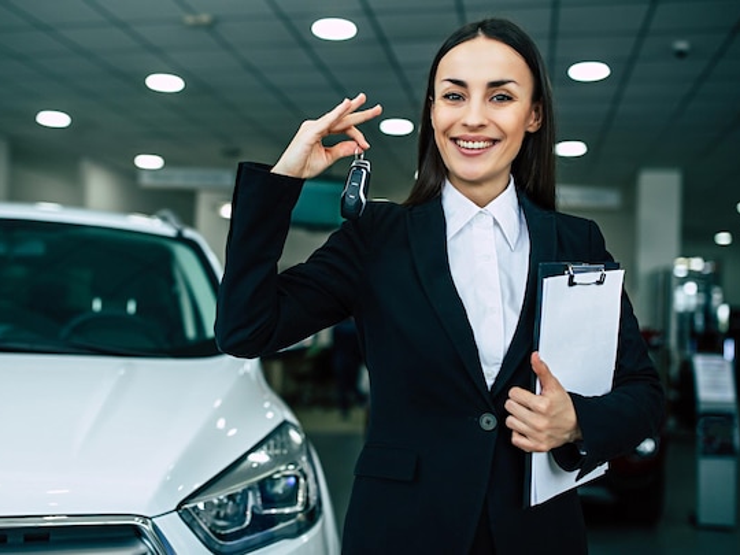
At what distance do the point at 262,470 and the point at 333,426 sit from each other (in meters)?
7.29

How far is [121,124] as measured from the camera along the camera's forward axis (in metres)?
9.89

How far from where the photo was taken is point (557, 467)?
107 centimetres

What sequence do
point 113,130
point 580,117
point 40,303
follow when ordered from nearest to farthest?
point 40,303, point 580,117, point 113,130

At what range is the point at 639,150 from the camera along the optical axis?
10290 mm

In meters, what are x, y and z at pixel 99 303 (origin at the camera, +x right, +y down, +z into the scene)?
(-0.87, 0.08, 2.62)

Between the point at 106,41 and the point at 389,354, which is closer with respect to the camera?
the point at 389,354

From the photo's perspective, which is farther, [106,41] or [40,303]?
[106,41]

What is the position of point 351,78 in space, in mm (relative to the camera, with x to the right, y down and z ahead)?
(-170, -1821, 7541)

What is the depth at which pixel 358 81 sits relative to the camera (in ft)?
25.0

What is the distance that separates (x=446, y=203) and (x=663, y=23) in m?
5.41

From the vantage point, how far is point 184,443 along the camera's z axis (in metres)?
1.63

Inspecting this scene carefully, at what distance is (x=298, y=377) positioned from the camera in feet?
37.0

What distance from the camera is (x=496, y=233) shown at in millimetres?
1171

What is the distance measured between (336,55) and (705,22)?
282 cm

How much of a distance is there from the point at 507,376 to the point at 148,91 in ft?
25.6

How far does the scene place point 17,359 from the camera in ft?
6.80

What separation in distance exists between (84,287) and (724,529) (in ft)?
14.1

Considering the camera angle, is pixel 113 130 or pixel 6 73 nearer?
pixel 6 73

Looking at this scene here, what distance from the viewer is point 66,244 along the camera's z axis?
271cm

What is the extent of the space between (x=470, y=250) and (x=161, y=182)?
11483 millimetres

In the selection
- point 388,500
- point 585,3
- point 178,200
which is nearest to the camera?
point 388,500

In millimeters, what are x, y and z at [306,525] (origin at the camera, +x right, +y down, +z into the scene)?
(-134, 520, 1724)
